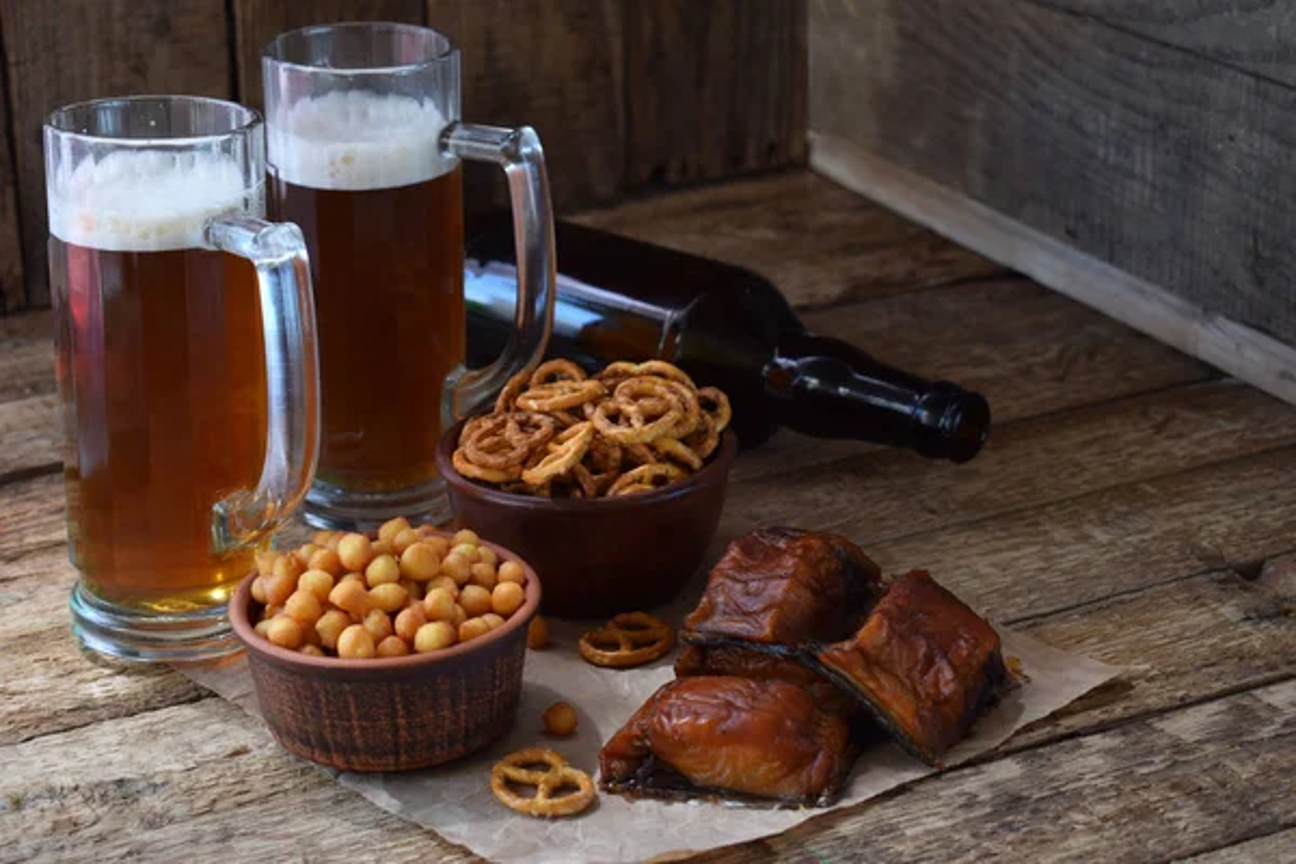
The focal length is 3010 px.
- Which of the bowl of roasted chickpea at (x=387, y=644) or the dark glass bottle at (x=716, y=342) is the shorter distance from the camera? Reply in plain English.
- Between the bowl of roasted chickpea at (x=387, y=644) and the dark glass bottle at (x=716, y=342), the one more in the foreground is the bowl of roasted chickpea.
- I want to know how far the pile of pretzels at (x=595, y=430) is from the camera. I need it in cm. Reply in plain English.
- The depth of the pile of pretzels at (x=595, y=430) is 107.8 centimetres.
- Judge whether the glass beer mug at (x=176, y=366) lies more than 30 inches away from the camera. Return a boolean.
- true
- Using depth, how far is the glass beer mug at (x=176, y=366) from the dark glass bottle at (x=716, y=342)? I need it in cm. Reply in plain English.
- As the crow flies, the glass beer mug at (x=176, y=366) to the dark glass bottle at (x=716, y=342) is 27.8 centimetres.
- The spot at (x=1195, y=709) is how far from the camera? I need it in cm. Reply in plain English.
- In this image, the depth of the spot at (x=1195, y=709) is roughly 103.3 centimetres.
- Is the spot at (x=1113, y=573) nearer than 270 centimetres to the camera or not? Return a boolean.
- true
